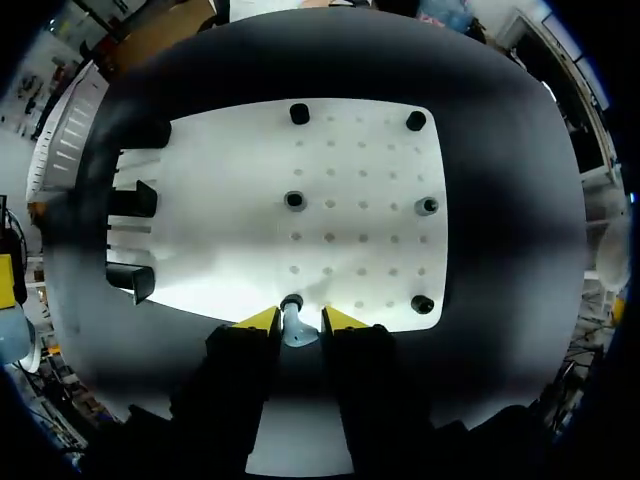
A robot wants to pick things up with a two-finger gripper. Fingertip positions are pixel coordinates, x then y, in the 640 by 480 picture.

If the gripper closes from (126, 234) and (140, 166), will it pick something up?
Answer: No

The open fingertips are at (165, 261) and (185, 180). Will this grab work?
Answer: No

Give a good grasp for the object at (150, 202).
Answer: [[147, 242], [166, 166]]

